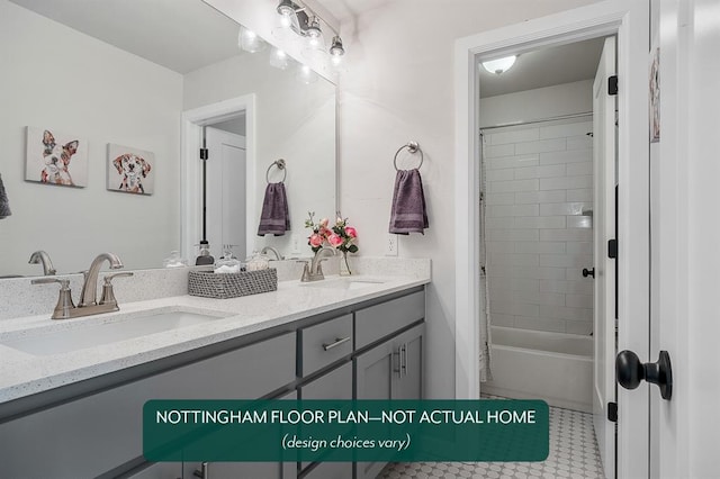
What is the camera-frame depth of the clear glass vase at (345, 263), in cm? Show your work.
Edge pixels: (345, 252), (346, 275)
Actual size parallel to the image plane ≈ 13.7 cm
Apparent size = √((346 − 345)² + (275 − 252)²) = 23 px
Focal length ≈ 390 px
Distance = focal length × actual size ÷ apparent size = 390 × 13.7 ÷ 23 = 232.3 cm
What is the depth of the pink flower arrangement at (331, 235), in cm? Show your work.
Edge pixels: (307, 236), (357, 236)
Actual size parallel to the image plane ≈ 28.5 cm
Apparent size = 357 − 307 = 50 px
Distance = focal length × actual size ÷ apparent size = 390 × 28.5 ÷ 50 = 222.3 cm
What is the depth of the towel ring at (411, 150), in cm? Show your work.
Edge pixels: (393, 156), (424, 156)
Actual size parallel to the image plane ≈ 16.9 cm
Apparent size = 424 − 393 = 31 px
Distance = focal length × actual size ÷ apparent size = 390 × 16.9 ÷ 31 = 212.6 cm
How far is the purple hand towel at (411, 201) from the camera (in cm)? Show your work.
Edge pixels: (408, 169), (408, 234)
Actual size parallel to the image plane ≈ 34.4 cm
Apparent size = 234 − 169 = 65 px
Distance = focal length × actual size ÷ apparent size = 390 × 34.4 ÷ 65 = 206.4 cm
